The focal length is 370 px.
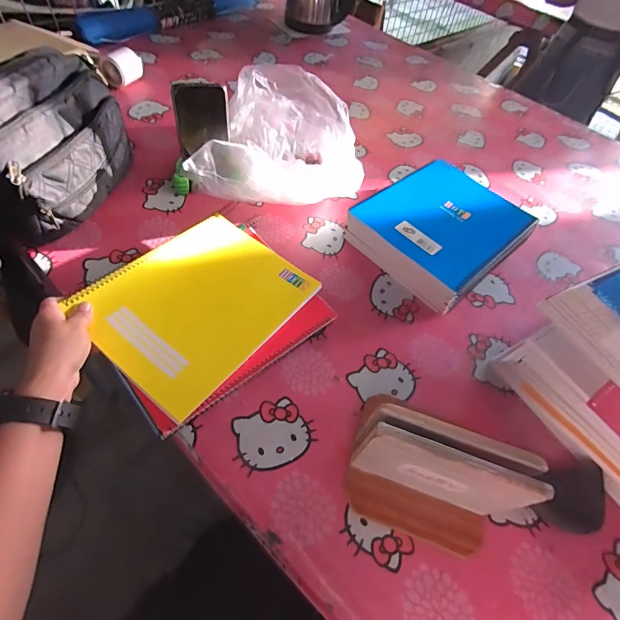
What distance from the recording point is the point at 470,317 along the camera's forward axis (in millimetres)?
545

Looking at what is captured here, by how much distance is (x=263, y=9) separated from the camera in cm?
116.8

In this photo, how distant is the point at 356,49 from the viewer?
1.079 meters

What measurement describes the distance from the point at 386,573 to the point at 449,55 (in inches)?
104.09

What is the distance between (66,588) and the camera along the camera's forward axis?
101.1cm

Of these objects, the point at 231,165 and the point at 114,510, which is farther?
the point at 114,510

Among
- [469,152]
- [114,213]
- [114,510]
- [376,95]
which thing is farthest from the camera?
[114,510]

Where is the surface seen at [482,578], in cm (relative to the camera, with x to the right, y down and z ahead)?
(16.8, 26.2, 36.0)

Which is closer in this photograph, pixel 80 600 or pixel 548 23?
pixel 80 600

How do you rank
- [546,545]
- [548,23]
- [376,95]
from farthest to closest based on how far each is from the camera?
[548,23] → [376,95] → [546,545]

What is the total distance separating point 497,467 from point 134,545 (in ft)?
3.767

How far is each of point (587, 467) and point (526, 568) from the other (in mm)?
128

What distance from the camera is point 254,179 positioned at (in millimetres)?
593

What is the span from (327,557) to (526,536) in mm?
211

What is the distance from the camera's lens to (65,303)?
1.366ft

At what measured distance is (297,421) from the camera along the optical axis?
429mm

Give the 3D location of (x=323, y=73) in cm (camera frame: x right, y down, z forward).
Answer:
(3.5, -61.1, 95.3)

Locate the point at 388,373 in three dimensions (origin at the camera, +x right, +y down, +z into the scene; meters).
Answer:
(0.101, 0.083, 0.477)

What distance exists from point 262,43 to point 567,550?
125.4cm

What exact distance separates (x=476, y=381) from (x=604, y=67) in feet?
5.013

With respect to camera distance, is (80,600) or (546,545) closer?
(546,545)

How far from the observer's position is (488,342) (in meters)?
0.522

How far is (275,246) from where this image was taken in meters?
0.580
